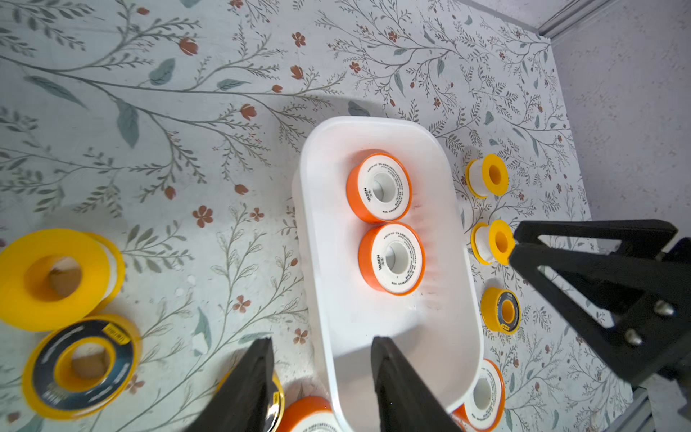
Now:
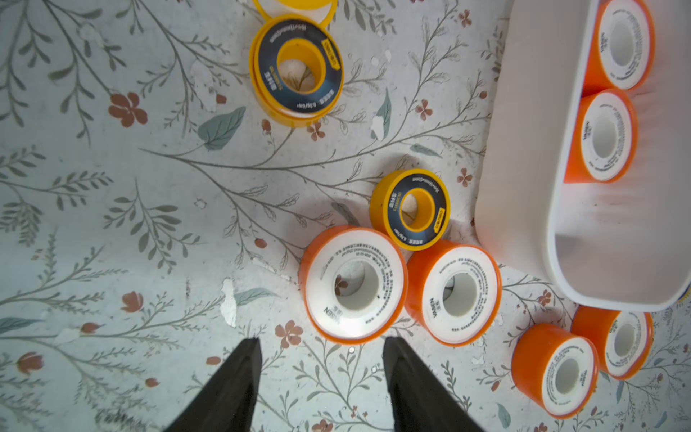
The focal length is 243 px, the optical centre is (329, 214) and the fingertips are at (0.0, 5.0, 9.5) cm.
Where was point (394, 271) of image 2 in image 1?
out of view
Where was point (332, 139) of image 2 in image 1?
[154, 381]
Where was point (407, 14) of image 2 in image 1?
[200, 238]
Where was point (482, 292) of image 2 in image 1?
out of view
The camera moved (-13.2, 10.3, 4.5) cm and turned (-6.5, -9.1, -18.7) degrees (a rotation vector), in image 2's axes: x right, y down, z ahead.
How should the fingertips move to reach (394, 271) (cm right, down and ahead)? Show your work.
Match in image 1: out of view, so can't triangulate
Depth ≈ 16.5 cm
Right of the camera ≈ 4.5 cm
Down from the camera ≈ 3.7 cm
Offset = (right, down, depth) - fingertips = (4.5, 3.7, 16.5) - (0.0, 5.0, 9.5) = (4.5, -1.3, 7.0) cm
Between the fingers? no
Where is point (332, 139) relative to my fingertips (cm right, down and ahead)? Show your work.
Match in image 1: (154, 381)
Lens distortion: small
With the camera's turn undone = (154, 381) rotated by (6.5, 9.1, 18.7) degrees = (181, 281)
Shift in x = 181 - 332 = -151 px
Pixels from centre = 181 - 329 = -148 px
Depth = (focal length * move right - pixels from centre * move ahead) / shift = (243 * (-13.2) - (-148) * 4.5) / (-151) = (-3207.6 - (-666)) / (-151) = -2541.6 / (-151) = 16.8 cm
Right of the camera ≈ 0.2 cm
Down from the camera ≈ -4.8 cm
Offset = (right, down, depth) - fingertips = (0.2, -4.8, 16.8) - (0.0, 5.0, 9.5) = (0.2, -9.8, 7.3) cm
Between the fingers? no
